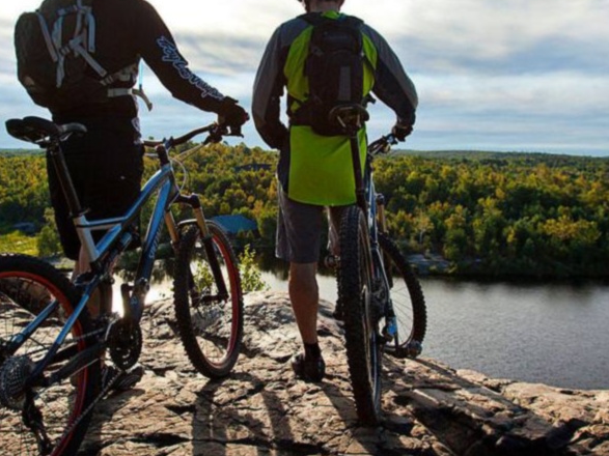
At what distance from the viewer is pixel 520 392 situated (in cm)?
406

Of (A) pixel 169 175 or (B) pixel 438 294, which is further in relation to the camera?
(B) pixel 438 294

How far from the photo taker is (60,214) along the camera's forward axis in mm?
3307

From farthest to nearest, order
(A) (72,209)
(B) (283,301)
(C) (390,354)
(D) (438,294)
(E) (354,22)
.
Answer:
1. (D) (438,294)
2. (B) (283,301)
3. (C) (390,354)
4. (E) (354,22)
5. (A) (72,209)

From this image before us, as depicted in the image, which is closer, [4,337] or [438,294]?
[4,337]

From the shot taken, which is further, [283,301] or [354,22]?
[283,301]

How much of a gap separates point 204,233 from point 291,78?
134 cm

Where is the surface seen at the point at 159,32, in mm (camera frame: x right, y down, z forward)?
(-758, -1024, 3087)

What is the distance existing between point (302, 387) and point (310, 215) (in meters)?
1.15

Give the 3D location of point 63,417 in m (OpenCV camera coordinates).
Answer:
(-1.22, 0.96, 3.02)

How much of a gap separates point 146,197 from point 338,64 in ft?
4.35

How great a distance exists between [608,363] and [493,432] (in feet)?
144

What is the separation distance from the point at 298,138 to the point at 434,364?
2286 mm

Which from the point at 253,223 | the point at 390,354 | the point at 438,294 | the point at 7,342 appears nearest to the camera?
the point at 7,342

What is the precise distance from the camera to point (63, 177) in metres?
2.73

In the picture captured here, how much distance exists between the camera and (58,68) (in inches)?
114

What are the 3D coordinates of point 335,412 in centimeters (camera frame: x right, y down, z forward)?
(18, 108, 339)

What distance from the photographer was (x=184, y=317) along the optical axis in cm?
376

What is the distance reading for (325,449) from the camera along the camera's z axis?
9.76 feet

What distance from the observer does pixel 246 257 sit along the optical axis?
17579 mm

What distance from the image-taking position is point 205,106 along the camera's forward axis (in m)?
3.29

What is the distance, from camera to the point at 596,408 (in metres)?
3.65

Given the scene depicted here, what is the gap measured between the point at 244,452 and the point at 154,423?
60cm
